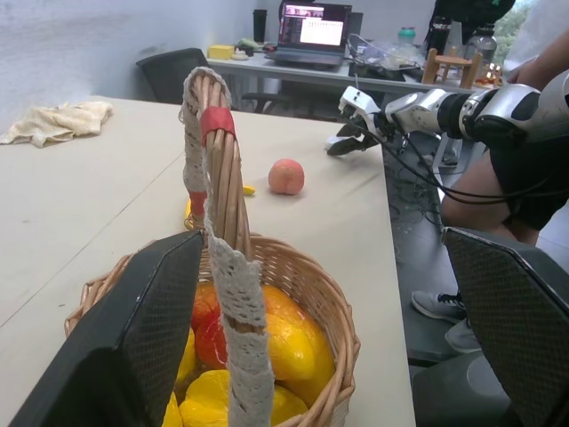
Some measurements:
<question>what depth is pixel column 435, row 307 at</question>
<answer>48.7 in.</answer>
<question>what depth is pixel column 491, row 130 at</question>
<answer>16.7 in.</answer>
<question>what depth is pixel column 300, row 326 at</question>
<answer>9.6 in.</answer>
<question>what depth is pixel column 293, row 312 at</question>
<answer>10.7 in.</answer>
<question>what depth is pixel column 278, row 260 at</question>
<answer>12.3 in.</answer>
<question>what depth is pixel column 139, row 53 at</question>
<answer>47.3 in.</answer>
